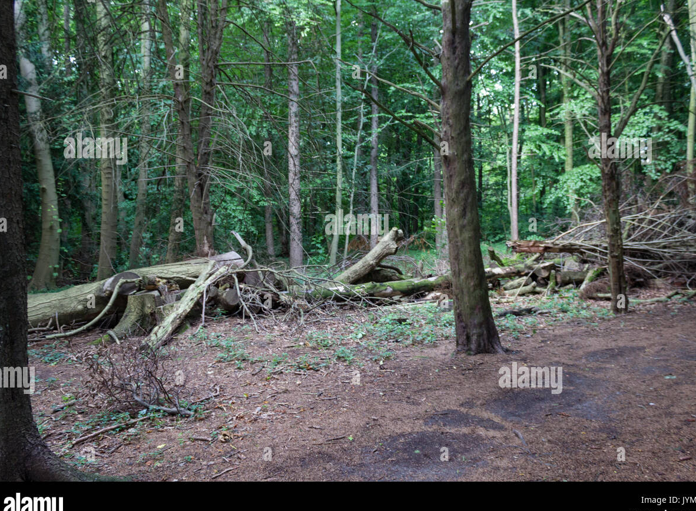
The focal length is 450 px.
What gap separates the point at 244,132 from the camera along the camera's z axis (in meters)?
8.46

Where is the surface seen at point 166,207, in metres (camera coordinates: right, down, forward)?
(-5.73, -1.53, 14.30)

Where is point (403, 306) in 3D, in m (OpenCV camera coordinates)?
(1.28, 1.17, 10.21)

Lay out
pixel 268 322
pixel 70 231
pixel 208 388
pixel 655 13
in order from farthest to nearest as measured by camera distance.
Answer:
pixel 70 231 > pixel 655 13 > pixel 268 322 > pixel 208 388

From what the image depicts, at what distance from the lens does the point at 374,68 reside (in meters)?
19.4

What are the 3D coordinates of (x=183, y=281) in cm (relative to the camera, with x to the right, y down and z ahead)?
(-335, 53, 919)

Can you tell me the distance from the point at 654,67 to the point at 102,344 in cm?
1986

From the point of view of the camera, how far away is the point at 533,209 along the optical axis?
25.6 metres

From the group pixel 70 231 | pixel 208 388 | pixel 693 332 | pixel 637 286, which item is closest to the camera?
pixel 208 388

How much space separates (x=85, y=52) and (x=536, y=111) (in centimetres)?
2541

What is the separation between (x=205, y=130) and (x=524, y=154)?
18.3m

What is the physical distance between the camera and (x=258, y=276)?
9.62 metres

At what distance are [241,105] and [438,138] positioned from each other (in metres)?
5.62

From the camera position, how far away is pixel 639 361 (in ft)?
17.6

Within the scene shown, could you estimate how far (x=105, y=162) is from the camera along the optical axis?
1134 cm

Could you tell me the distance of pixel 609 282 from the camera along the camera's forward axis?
9873 mm

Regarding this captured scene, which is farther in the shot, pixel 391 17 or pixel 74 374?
pixel 391 17

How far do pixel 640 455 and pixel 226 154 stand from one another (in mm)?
8291

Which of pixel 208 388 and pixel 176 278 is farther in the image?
pixel 176 278

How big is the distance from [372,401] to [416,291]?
666 cm

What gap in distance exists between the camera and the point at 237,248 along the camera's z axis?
46.6 ft

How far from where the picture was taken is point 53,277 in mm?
12490

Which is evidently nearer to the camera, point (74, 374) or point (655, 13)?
point (74, 374)
